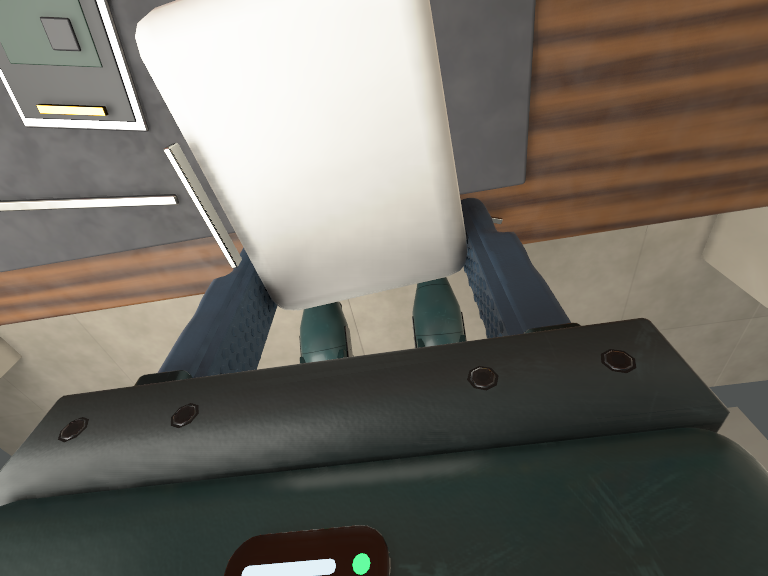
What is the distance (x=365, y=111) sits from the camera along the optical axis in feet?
0.305

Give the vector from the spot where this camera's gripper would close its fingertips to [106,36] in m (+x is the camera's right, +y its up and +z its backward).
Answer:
(-0.294, 0.253, -0.256)

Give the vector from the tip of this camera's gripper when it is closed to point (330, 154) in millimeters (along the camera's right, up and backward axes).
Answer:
(-7, 15, 53)

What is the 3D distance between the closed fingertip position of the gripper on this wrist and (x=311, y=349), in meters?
0.703

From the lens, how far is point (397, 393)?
0.060 m

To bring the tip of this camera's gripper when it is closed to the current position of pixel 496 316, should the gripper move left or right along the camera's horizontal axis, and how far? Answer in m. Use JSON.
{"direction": "right", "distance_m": 0.035}

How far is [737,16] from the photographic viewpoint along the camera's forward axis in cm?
42.5

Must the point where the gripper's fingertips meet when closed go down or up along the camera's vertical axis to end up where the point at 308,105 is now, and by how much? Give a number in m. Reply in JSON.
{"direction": "up", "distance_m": 0.025}

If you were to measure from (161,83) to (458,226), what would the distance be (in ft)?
0.279

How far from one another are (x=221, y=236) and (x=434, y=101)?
68 millimetres

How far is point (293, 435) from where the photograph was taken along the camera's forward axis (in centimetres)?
5.7

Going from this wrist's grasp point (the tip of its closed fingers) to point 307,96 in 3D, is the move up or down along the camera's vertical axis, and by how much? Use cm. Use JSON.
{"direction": "up", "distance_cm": 2.6}

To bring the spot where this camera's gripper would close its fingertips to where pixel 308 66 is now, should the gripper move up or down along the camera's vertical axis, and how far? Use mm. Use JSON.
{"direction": "up", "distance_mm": 31}

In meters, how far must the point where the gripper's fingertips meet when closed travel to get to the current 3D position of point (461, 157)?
0.399

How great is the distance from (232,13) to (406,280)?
0.266 ft

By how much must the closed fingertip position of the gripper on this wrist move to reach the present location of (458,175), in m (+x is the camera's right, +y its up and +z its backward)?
(0.110, 0.135, -0.365)

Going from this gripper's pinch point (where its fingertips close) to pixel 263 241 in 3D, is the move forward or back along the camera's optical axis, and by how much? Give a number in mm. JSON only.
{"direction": "back", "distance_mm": 39}

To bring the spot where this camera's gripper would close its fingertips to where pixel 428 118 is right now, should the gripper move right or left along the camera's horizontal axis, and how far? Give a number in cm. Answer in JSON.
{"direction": "right", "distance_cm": 1.8}

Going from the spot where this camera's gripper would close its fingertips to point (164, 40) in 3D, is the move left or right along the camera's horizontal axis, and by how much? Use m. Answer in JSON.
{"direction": "left", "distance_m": 0.042}

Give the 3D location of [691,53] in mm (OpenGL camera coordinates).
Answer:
(366, 279, -446)
